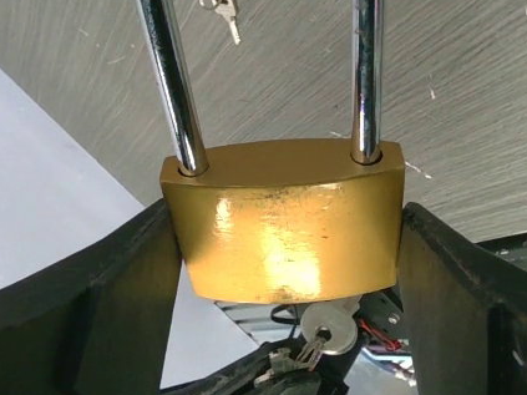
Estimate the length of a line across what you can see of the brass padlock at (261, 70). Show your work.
True size ≈ 4.5 cm
Edge pixels: (159, 80), (380, 59)
Size in pixels = √((380 - 159)² + (80 - 59)²) = 222 px
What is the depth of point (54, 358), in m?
0.07
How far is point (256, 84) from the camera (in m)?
0.41
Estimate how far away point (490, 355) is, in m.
0.08
